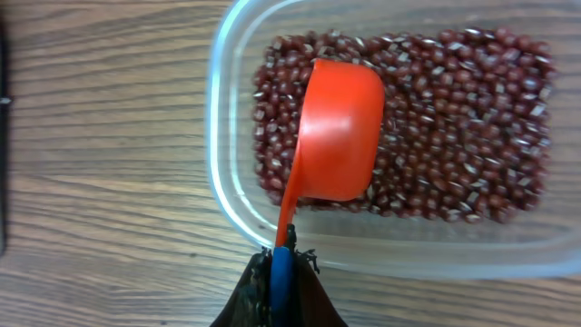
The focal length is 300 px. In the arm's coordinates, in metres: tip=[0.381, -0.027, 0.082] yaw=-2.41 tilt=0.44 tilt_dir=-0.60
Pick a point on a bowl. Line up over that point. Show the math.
Bowl: at (416, 248)
Going straight down, the gripper lands at: (304, 218)
Error right in the image ≈ 0.067 m
Error up in the image ≈ -0.016 m
Image right, in the arm's axes = (cos(yaw), sin(yaw)) = (cos(-2.41), sin(-2.41)) = (-0.744, -0.668)
Image up, in the arm's axes = (-sin(yaw), cos(yaw)) = (0.668, -0.744)
Move = error right × image right + error up × image up = 0.067 × (-0.744, -0.668) + (-0.016) × (0.668, -0.744) = (-0.061, -0.033) m
Target = tip + move = (0.381, -0.027) + (-0.061, -0.033) = (0.320, -0.060) m
Distance to move = √((-0.061)² + (-0.033)²) = 0.069 m
Lined up before moving (within 0.02 m)? 0.069 ≥ 0.02, so no
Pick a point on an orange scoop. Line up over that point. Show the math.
Orange scoop: at (338, 127)
Going straight down, the gripper lands at: (304, 218)
Error right in the image ≈ 0.017 m
Error up in the image ≈ 0.047 m
Image right, in the arm's axes = (cos(yaw), sin(yaw)) = (cos(-2.41), sin(-2.41)) = (-0.744, -0.668)
Image up, in the arm's axes = (-sin(yaw), cos(yaw)) = (0.668, -0.744)
Move = error right × image right + error up × image up = 0.017 × (-0.744, -0.668) + 0.047 × (0.668, -0.744) = (0.019, -0.046) m
Target = tip + move = (0.381, -0.027) + (0.019, -0.046) = (0.400, -0.073) m
Distance to move = √(0.019² + (-0.046)²) = 0.050 m
Lined up before moving (within 0.02 m)? 0.050 ≥ 0.02, so no
